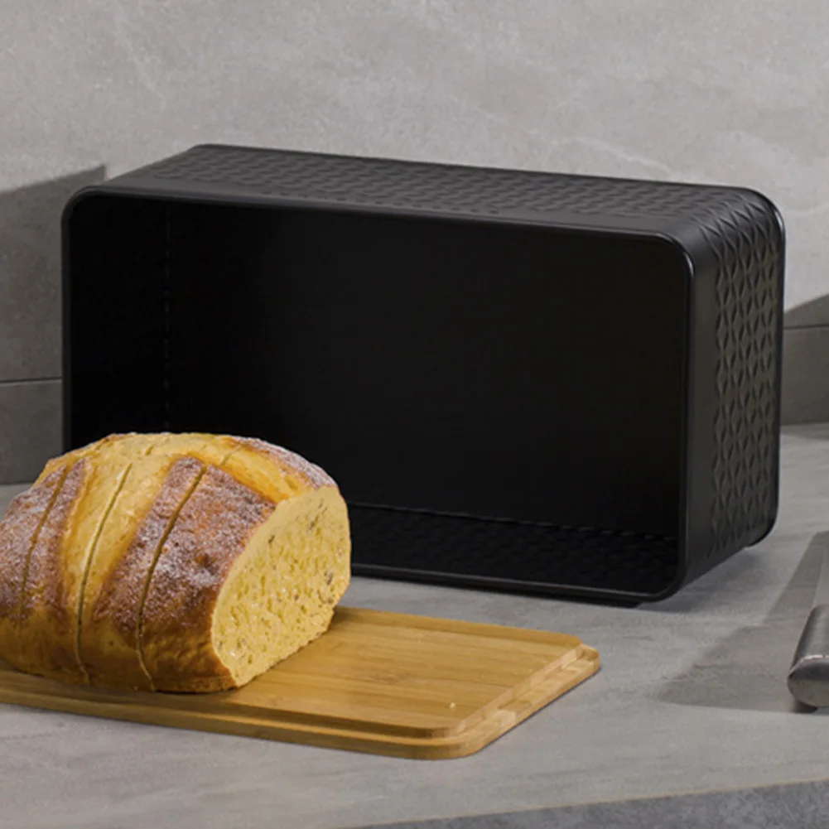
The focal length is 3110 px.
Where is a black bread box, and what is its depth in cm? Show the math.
Position in the image: (451, 354)
Opposite edges: (63, 270), (774, 425)
Apparent size = √((774 - 63)² + (425 - 270)²) = 728 px
Real size ≈ 36.0 cm
Distance = focal length · real size / apparent size = 3110 · 36.0 / 728 = 153.8 cm
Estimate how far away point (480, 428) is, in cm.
156.4
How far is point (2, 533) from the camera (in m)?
1.260
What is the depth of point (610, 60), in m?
1.685
